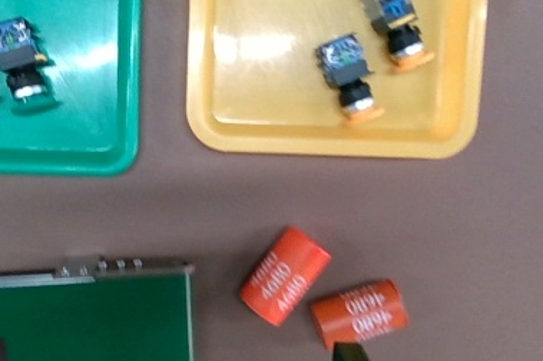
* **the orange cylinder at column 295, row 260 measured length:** 82 millimeters
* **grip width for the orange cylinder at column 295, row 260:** 45 millimeters
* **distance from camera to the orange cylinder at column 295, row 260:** 494 millimeters
